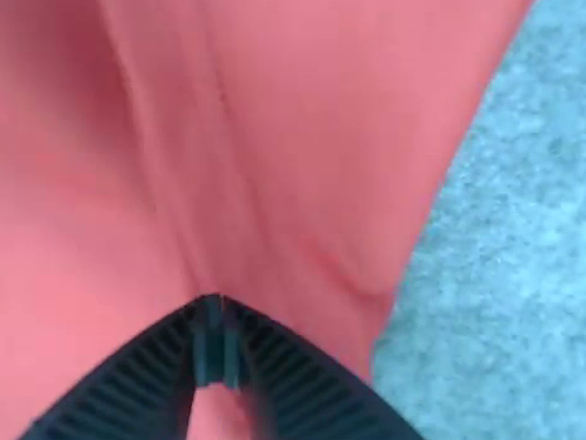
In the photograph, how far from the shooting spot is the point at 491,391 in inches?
6.44

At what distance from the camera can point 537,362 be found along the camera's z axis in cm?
16.0

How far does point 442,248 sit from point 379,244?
0.064ft

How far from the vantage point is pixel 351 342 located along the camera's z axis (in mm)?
151

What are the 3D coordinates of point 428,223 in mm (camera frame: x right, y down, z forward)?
(34, 1, 146)

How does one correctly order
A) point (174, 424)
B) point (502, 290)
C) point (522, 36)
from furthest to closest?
point (502, 290), point (522, 36), point (174, 424)

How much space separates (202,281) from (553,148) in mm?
92

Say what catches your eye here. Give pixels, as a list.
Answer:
- red shirt [272,100]

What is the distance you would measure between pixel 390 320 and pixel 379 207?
3.5 centimetres

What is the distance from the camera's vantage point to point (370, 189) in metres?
0.14

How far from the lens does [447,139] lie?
13.5cm

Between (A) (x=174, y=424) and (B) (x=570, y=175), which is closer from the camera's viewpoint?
(A) (x=174, y=424)

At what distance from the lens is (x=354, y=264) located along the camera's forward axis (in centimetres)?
14.4

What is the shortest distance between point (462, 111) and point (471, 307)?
0.05 m

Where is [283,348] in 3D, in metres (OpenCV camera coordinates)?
(-0.002, 0.025, 0.112)

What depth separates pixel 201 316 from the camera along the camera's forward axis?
0.400 feet

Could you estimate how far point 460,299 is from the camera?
155 millimetres

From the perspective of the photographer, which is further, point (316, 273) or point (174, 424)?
point (316, 273)
